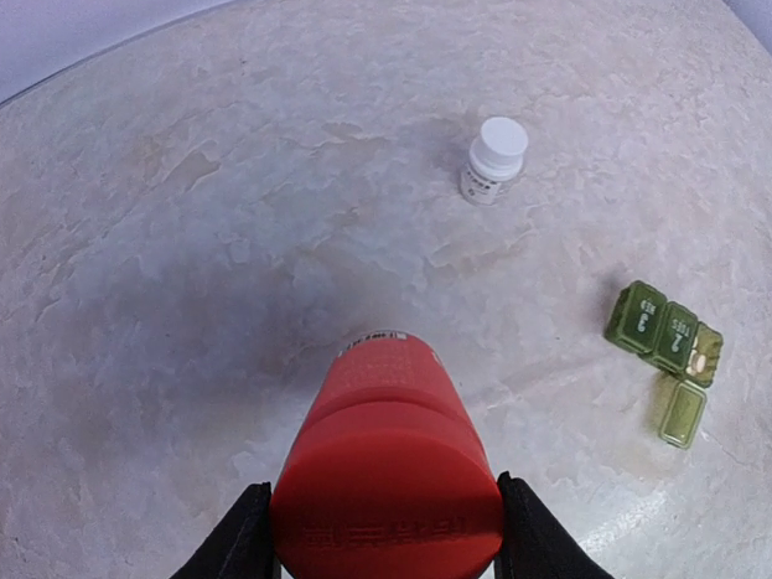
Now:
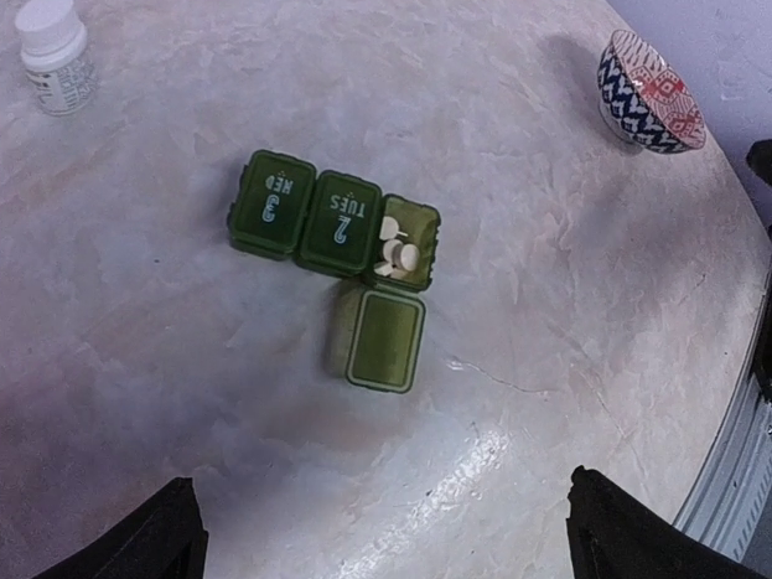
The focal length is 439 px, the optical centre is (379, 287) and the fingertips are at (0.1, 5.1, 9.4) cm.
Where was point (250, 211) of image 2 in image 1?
[631, 322]
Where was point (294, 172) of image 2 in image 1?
[655, 300]
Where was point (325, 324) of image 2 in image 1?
[648, 398]
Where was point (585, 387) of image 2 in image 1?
[770, 468]
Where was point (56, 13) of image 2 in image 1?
[520, 145]
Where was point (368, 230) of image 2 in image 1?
[688, 345]
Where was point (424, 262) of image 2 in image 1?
[708, 368]
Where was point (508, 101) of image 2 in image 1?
[758, 244]
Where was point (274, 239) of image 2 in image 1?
[641, 343]
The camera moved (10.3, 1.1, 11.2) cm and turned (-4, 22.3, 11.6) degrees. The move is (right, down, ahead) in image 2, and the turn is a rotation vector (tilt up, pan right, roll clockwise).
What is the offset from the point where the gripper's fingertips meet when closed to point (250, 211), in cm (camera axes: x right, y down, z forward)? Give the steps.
Same point in image 1: (631, 322)
Lens distortion: too large to triangulate
Depth by eye ≈ 16.4 cm
Right of the camera ≈ -5.0 cm
Down from the camera ≈ -2.9 cm
Offset = (right, down, depth) - fingertips = (-5.0, -2.9, 16.4) - (0.1, 5.1, 9.4) = (-5.1, -8.0, 7.0) cm
Is that point where the fingertips would close? no
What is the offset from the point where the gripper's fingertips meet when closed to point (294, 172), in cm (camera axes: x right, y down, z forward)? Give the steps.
Same point in image 1: (655, 300)
Lens distortion: too large to triangulate
Depth by eye ≈ 17.3 cm
Right of the camera ≈ -3.5 cm
Down from the camera ≈ -4.7 cm
Offset = (right, down, depth) - fingertips = (-3.5, -4.7, 17.3) - (0.1, 5.1, 9.4) = (-3.6, -9.8, 7.9) cm
Is that point where the fingertips would close? no
